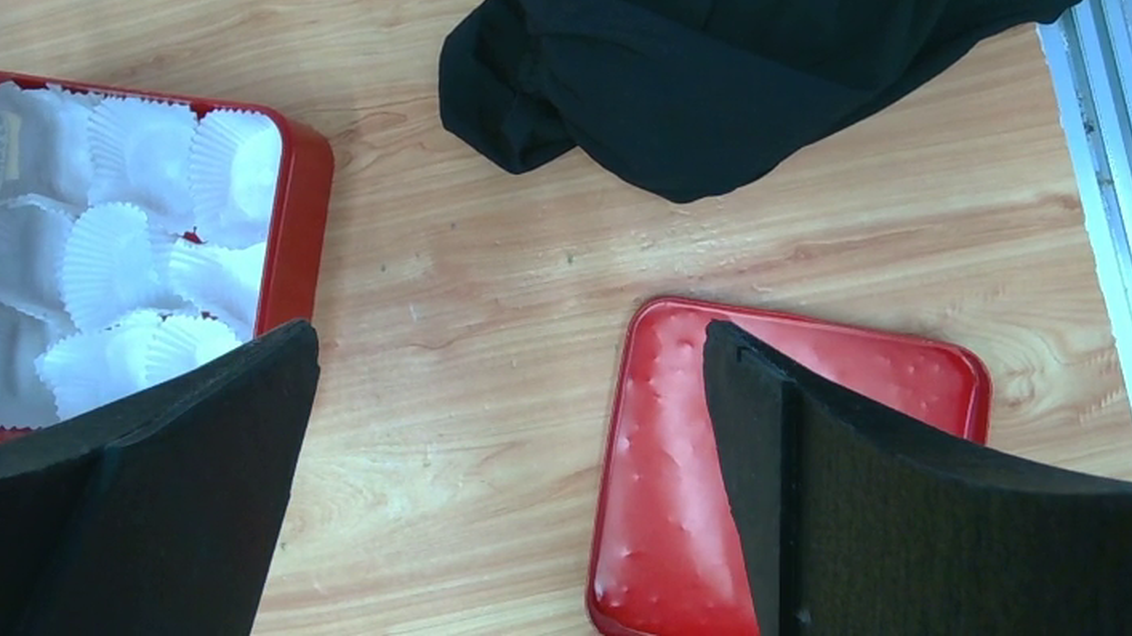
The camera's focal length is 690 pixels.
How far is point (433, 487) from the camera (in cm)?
38.1
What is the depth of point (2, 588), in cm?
6.2
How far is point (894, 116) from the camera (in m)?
0.366
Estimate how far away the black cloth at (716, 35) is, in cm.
34.9
